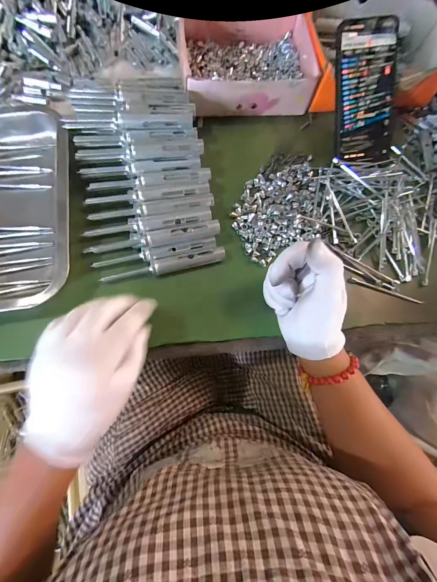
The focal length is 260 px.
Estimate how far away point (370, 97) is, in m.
0.331
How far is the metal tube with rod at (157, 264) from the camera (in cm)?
30.8
